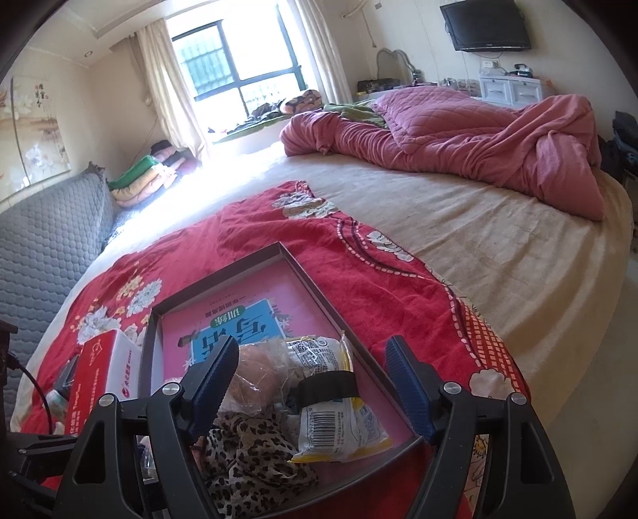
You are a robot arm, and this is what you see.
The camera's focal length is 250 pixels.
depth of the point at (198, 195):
1021 millimetres
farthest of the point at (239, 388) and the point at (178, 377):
The point at (178, 377)
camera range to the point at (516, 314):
179 millimetres
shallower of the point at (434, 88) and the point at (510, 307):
The point at (510, 307)
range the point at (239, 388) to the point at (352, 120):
953 millimetres
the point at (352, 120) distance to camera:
804 millimetres
